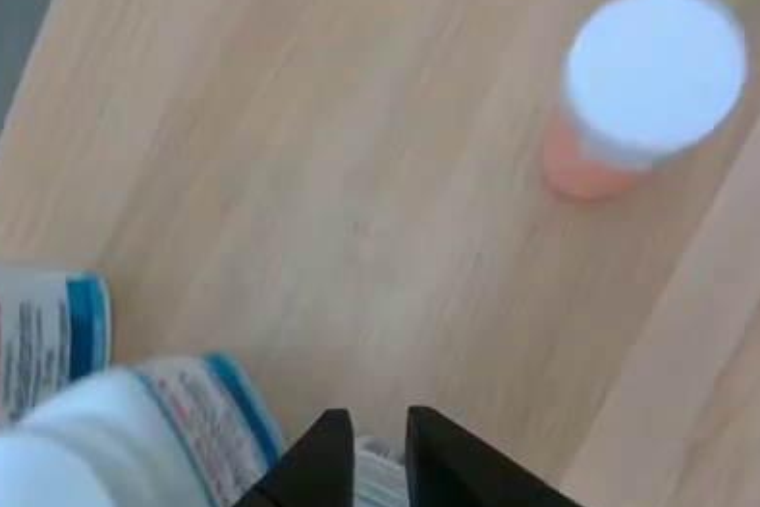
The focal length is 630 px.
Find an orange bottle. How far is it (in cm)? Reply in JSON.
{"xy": [643, 91], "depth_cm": 9.7}
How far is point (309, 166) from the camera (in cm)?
17.3
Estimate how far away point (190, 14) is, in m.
0.18
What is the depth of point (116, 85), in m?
0.18
